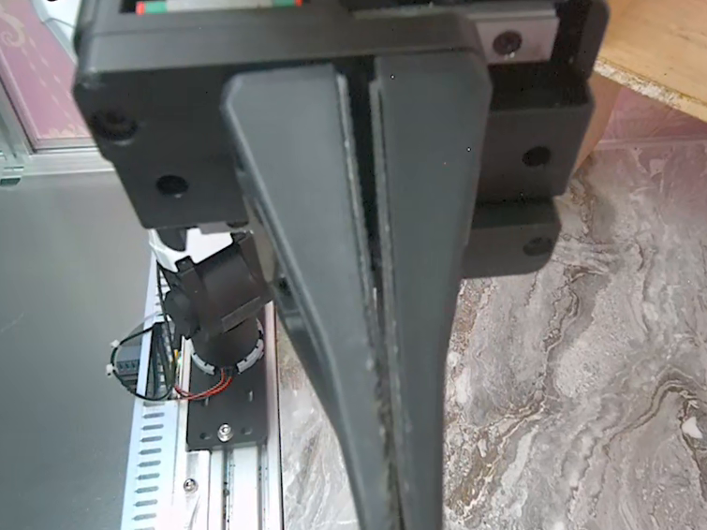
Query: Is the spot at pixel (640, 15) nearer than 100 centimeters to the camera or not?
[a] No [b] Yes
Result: b
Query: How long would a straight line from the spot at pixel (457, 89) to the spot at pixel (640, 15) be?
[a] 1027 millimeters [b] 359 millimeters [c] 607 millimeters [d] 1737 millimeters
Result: c
